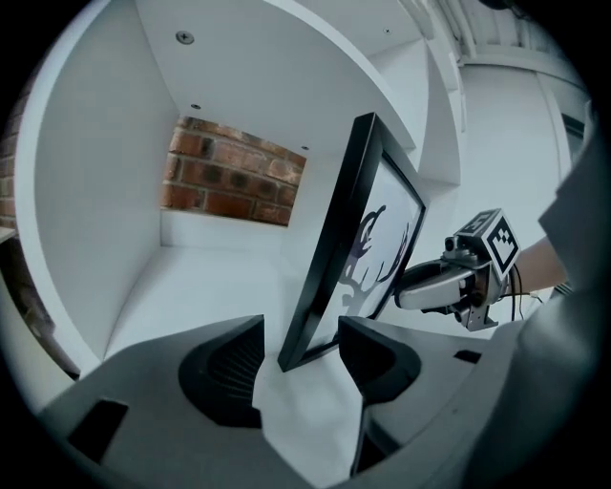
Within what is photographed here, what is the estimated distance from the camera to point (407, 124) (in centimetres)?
9.3

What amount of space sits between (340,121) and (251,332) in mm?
212

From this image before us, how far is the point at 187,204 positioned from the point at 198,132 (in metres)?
0.162

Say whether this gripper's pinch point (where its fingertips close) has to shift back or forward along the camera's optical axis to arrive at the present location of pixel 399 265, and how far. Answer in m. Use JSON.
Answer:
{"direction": "forward", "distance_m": 0.046}

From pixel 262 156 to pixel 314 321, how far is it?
1.201 feet

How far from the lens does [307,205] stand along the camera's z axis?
0.276m

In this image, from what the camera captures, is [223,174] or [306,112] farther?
[223,174]

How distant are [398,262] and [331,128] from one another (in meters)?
0.178

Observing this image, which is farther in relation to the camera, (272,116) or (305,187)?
(305,187)

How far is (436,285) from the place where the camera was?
0.123 meters

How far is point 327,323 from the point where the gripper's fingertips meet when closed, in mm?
31

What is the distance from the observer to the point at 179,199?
0.253 meters

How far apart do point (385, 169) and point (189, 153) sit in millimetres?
360

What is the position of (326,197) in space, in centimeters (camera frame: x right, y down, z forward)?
(3.7, -8.0, 24.1)

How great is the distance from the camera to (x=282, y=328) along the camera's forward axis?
0.145 m

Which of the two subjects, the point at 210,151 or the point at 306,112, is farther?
the point at 210,151

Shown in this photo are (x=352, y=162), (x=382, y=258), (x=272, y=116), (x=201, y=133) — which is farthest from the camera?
(x=201, y=133)

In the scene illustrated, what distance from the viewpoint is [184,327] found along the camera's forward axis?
0.333 feet

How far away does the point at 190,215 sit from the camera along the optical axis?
0.218m

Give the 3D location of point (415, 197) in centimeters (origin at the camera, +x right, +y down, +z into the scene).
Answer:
(11.6, -4.8, 12.6)

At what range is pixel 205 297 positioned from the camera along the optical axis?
147 millimetres

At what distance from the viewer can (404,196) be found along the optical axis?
0.346ft

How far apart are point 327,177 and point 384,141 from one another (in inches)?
6.29

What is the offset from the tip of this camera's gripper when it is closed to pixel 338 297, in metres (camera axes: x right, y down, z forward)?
(0.020, -0.008, 0.006)

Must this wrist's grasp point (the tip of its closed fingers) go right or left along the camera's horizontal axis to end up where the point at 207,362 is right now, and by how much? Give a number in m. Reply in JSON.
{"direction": "left", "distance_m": 0.050}

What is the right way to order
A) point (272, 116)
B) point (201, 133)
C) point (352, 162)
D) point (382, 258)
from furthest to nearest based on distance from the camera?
point (201, 133)
point (272, 116)
point (382, 258)
point (352, 162)

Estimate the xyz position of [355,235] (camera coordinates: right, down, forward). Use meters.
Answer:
(0.033, -0.005, 0.091)
